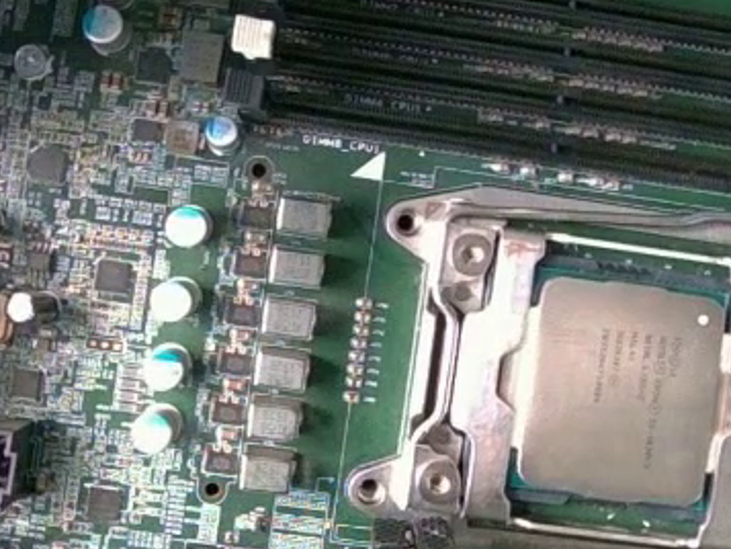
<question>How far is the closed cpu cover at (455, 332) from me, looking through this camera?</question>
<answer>0.166 metres, roughly.</answer>
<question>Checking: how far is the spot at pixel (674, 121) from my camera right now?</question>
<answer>0.171 metres.</answer>
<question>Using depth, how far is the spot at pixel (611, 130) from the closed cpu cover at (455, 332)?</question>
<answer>Close to 0.054 metres.</answer>
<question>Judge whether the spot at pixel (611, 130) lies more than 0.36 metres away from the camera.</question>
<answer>no</answer>
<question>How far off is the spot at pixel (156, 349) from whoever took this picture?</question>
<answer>Roughly 0.166 metres.</answer>
